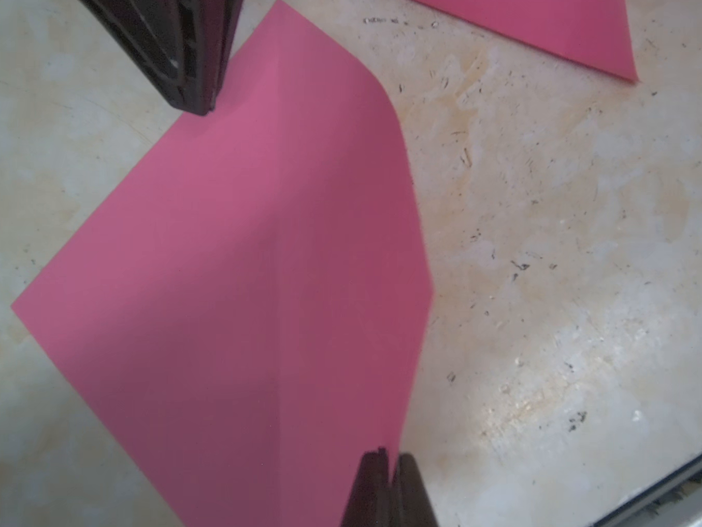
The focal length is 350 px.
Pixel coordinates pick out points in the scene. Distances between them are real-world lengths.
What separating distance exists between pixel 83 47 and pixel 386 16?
14.5cm

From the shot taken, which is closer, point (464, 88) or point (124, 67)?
point (464, 88)

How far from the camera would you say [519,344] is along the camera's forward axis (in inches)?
5.45

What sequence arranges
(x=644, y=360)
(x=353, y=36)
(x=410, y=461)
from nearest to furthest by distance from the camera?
1. (x=410, y=461)
2. (x=644, y=360)
3. (x=353, y=36)

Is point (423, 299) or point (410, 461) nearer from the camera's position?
point (410, 461)

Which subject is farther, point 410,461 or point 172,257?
point 172,257

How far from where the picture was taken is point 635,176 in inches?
5.38

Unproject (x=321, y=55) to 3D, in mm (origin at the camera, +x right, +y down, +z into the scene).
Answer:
(-12, -88, 157)

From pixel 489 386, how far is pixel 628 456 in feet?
0.192

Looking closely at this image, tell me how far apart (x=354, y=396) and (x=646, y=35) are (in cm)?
19.0

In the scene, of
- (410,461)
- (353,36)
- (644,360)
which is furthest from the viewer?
(353,36)

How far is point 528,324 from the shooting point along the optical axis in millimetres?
139

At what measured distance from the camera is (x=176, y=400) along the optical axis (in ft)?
0.501

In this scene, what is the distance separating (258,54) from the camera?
0.159 m

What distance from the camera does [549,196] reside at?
141 millimetres

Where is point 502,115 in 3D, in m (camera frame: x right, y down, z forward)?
(0.066, -0.059, 0.145)

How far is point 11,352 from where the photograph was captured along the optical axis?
168 mm

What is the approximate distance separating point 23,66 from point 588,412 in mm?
295

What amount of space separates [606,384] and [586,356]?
13 millimetres

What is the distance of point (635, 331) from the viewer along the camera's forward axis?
0.437 feet

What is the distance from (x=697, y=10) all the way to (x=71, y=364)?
30.6 centimetres

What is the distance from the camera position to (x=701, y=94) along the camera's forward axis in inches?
5.32

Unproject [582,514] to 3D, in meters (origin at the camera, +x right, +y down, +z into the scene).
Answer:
(0.091, 0.092, 0.132)
